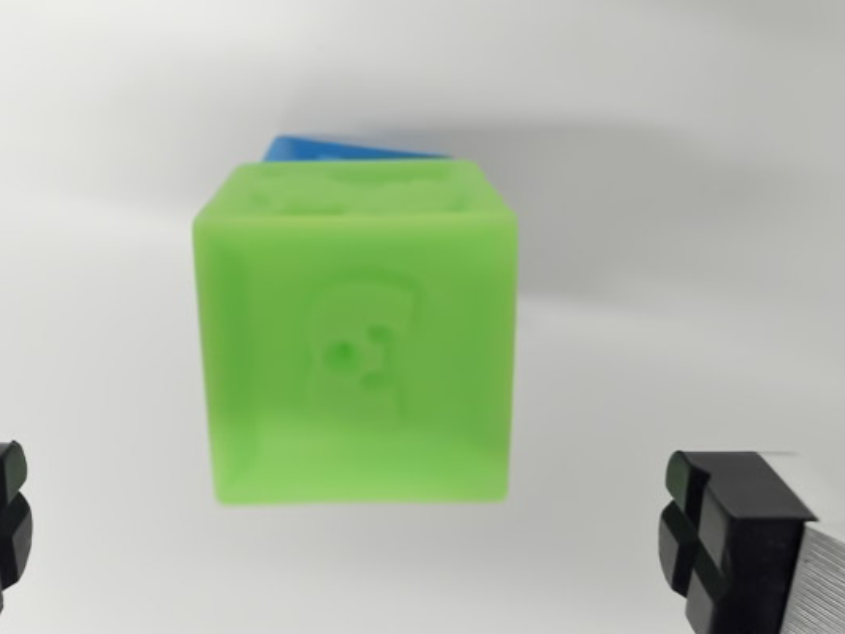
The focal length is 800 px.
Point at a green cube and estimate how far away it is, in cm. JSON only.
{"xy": [355, 278], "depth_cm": 13.7}
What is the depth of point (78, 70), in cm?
22.8
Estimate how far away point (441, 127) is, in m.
0.231
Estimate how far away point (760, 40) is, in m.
0.222
